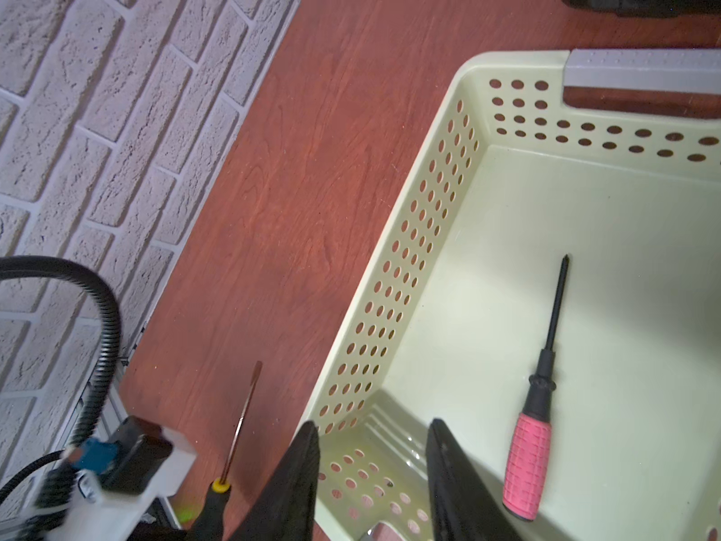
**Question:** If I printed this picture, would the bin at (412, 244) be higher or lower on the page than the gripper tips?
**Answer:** higher

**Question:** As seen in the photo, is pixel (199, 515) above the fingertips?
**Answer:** no

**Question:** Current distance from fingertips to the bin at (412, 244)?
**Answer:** 15.3 cm

